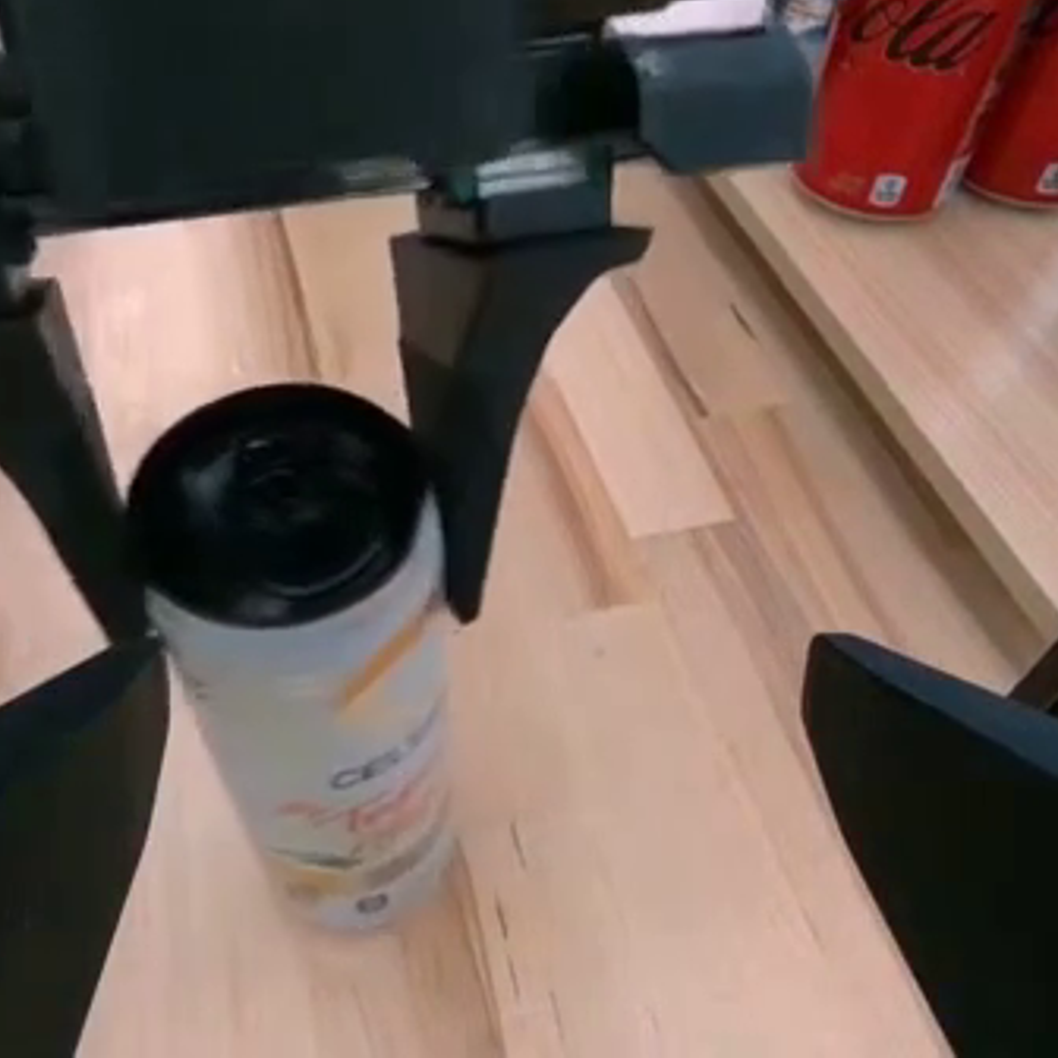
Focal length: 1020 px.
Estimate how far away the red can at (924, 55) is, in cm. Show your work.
True size ≈ 5.9 cm
Opposite edges: (835, 20), (990, 82)
Size in pixels = √((990 - 835)² + (82 - 20)²) = 167 px
Depth = focal length · true size / size in pixels = 1020 · 5.9 / 167 = 36.0 cm
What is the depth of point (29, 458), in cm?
15.5
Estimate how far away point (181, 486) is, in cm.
17.7
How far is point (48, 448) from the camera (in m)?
0.155
